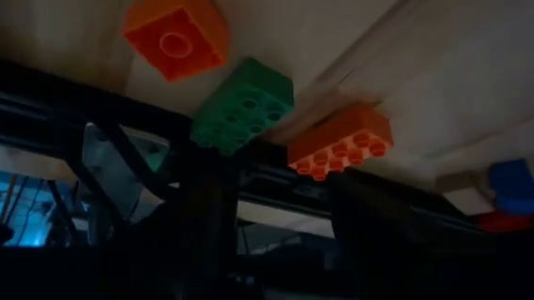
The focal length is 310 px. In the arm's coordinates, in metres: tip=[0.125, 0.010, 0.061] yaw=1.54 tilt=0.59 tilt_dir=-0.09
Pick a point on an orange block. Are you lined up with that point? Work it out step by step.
Orange block: pixel (176, 32)
Where the gripper would land: (277, 52)
Offset right in the image ≈ -0.041 m
Offset up in the image ≈ 0.028 m
Image right, in the arm's axes = (cos(yaw), sin(yaw)) = (cos(1.54), sin(1.54)) = (0.031, 1.000)
Image up, in the arm's axes = (-sin(yaw), cos(yaw)) = (-1.000, 0.031)
Move = offset right × image right + offset up × image up = -0.041 × (0.031, 1.000) + 0.028 × (-1.000, 0.031) = (-0.029, -0.040) m
Goal = tip + move = (0.125, 0.010) + (-0.029, -0.040) = (0.096, -0.030) m
Length of the move = √((-0.029)² + (-0.040)²) = 0.049 m
Lined up (within 0.02 m)? 0.049 ≥ 0.02, so no
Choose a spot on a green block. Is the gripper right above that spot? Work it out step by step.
Green block: pixel (250, 103)
Where the gripper would land: (277, 52)
Offset right in the image ≈ -0.013 m
Offset up in the image ≈ -0.016 m
Image right, in the arm's axes = (cos(yaw), sin(yaw)) = (cos(1.54), sin(1.54)) = (0.031, 1.000)
Image up, in the arm's axes = (-sin(yaw), cos(yaw)) = (-1.000, 0.031)
Move = offset right × image right + offset up × image up = -0.013 × (0.031, 1.000) + (-0.016) × (-1.000, 0.031) = (0.016, -0.013) m
Goal = tip + move = (0.125, 0.010) + (0.016, -0.013) = (0.141, -0.003) m
Length of the move = √(0.016² + (-0.013)²) = 0.021 m
Lined up (within 0.02 m)? 0.021 ≥ 0.02, so no
